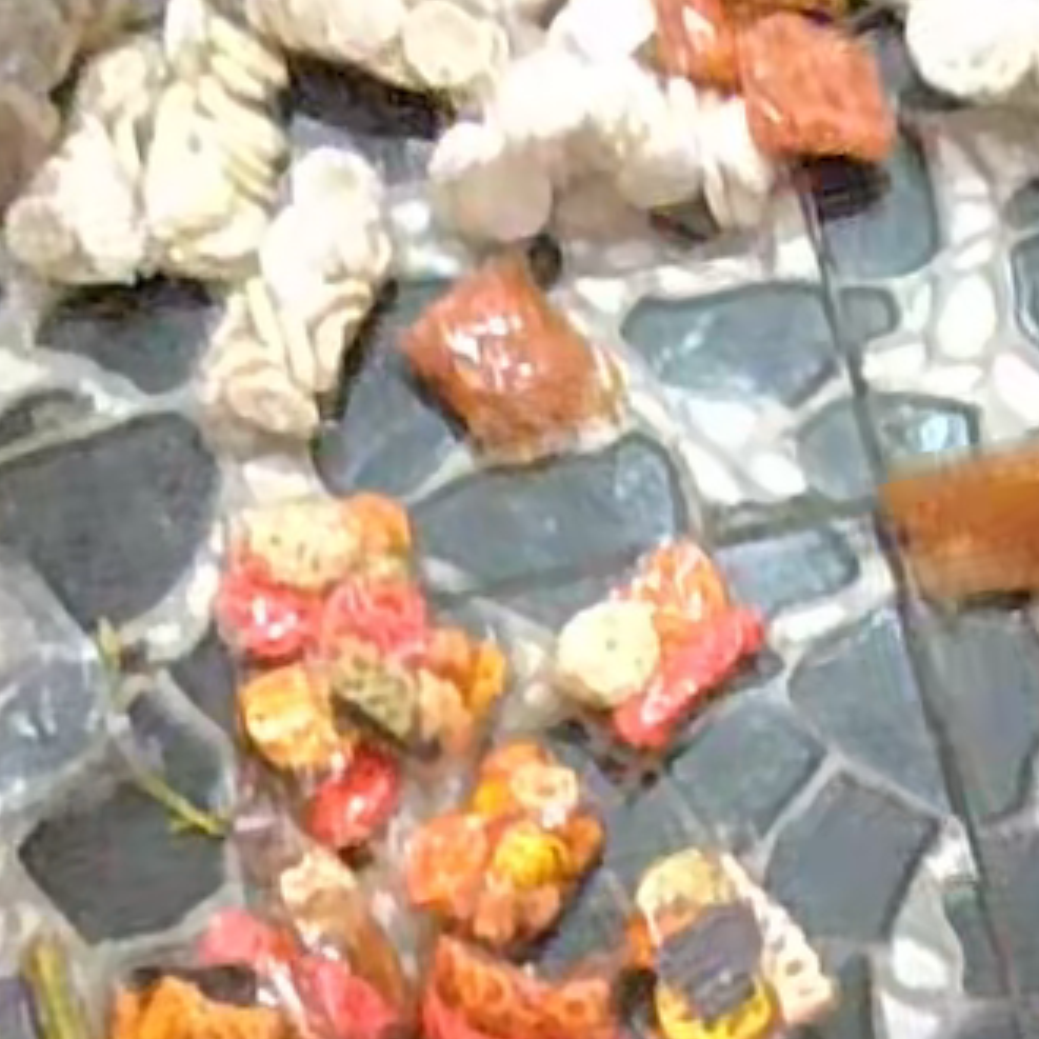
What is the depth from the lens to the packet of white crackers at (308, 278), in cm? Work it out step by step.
Opposite edges: (363, 159), (234, 438)
Physical span across the line of sight ~ 11.6 cm
Span in the image = sqrt((363 - 234)**2 + (438 - 159)**2) = 307 px
Focal length ~ 1870 px
Depth = focal length * physical span / span in the image = 1870 * 11.6 / 307 = 70.7 cm
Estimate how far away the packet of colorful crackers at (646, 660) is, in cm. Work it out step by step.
Opposite edges: (579, 711), (721, 571)
Physical span across the line of sight ~ 7.1 cm
Span in the image = sqrt((721 - 579)**2 + (711 - 571)**2) = 199 px
Depth = focal length * physical span / span in the image = 1870 * 7.1 / 199 = 66.7 cm
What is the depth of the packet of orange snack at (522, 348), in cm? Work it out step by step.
Opposite edges: (445, 288), (576, 445)
Physical span across the line of sight ~ 7.7 cm
Span in the image = sqrt((576 - 445)**2 + (445 - 288)**2) = 204 px
Depth = focal length * physical span / span in the image = 1870 * 7.7 / 204 = 70.6 cm
